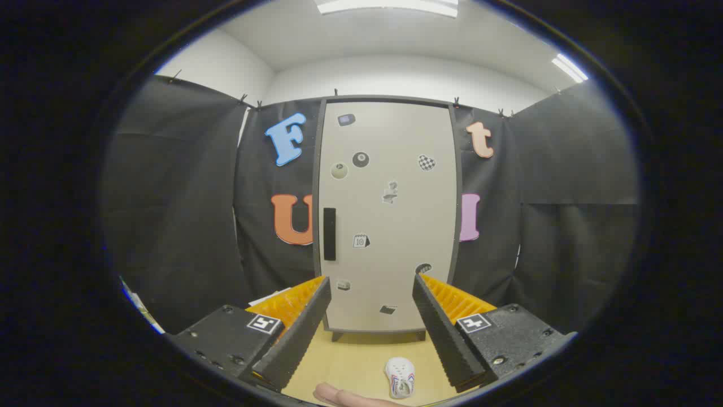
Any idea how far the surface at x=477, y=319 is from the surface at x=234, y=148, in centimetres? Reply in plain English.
The surface at x=477, y=319 and the surface at x=234, y=148 are 133.8 cm apart.

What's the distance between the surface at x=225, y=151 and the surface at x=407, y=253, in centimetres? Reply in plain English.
A straight line from the surface at x=225, y=151 to the surface at x=407, y=253 would be 118.2 cm long.

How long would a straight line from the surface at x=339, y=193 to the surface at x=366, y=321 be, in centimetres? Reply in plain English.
distance from the surface at x=339, y=193 to the surface at x=366, y=321 is roughly 44.1 cm

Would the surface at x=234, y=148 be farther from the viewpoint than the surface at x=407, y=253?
yes

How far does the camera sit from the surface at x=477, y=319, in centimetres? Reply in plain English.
The distance from the camera to the surface at x=477, y=319 is 6.4 cm.

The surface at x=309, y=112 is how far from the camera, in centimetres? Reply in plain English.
Judging by eye, the surface at x=309, y=112 is 99.3 cm from the camera.

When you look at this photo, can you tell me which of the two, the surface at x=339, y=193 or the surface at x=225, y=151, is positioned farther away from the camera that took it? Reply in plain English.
Of the surface at x=339, y=193 and the surface at x=225, y=151, the one with the larger depth is the surface at x=225, y=151.

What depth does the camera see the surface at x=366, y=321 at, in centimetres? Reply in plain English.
From where the picture was taken, the surface at x=366, y=321 is about 46.9 cm away.

